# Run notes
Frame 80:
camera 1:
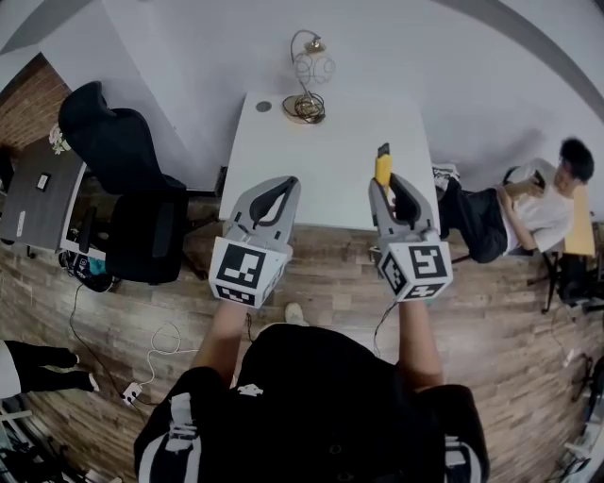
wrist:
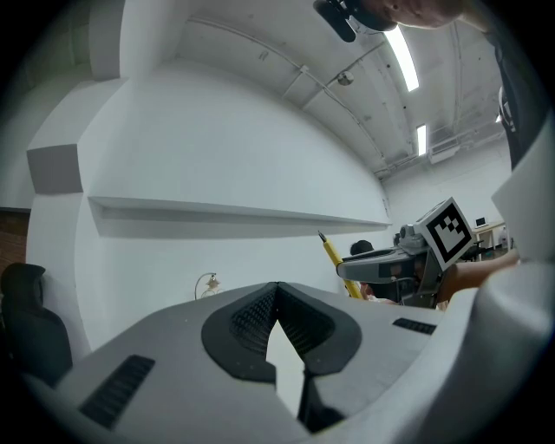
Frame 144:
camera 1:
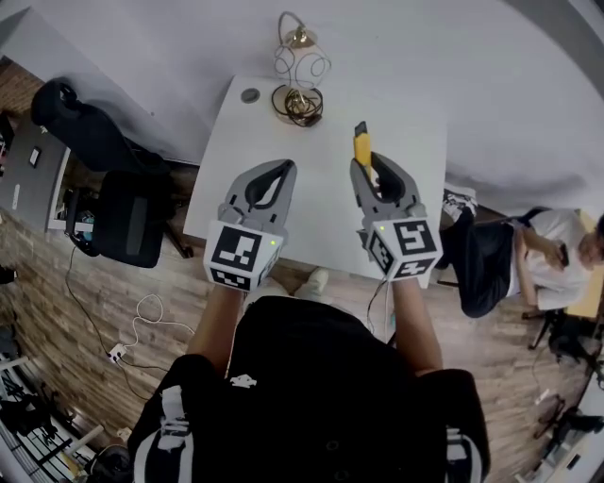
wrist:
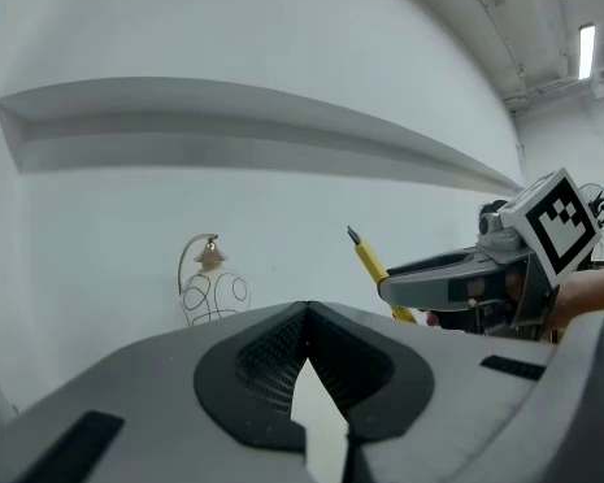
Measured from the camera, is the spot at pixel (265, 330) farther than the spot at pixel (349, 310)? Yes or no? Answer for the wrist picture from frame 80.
yes
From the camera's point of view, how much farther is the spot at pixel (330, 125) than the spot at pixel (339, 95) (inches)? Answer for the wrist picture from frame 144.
roughly 4.7in
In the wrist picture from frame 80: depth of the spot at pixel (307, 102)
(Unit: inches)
roughly 56.1in
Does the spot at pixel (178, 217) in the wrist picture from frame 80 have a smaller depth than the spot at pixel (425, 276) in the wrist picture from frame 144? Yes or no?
no
